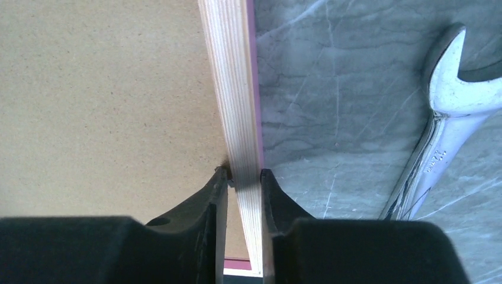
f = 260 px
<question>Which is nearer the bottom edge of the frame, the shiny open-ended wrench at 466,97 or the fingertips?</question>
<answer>the fingertips</answer>
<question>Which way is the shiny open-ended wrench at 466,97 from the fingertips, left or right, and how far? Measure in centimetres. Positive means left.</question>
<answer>-9.4</answer>
